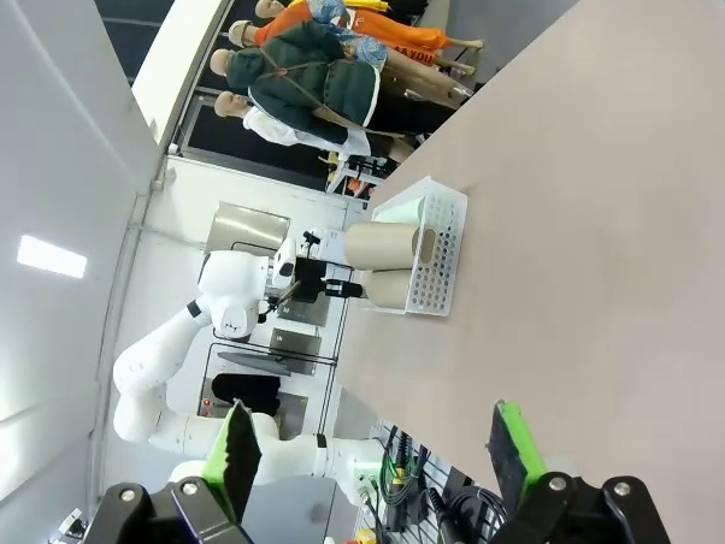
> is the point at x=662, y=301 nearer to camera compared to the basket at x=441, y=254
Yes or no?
yes
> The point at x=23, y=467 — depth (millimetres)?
2224 millimetres
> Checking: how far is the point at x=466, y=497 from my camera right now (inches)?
26.8 inches
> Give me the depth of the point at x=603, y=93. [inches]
15.2 inches
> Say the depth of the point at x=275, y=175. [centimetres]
447.1 centimetres
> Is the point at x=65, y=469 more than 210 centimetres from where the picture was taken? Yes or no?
yes
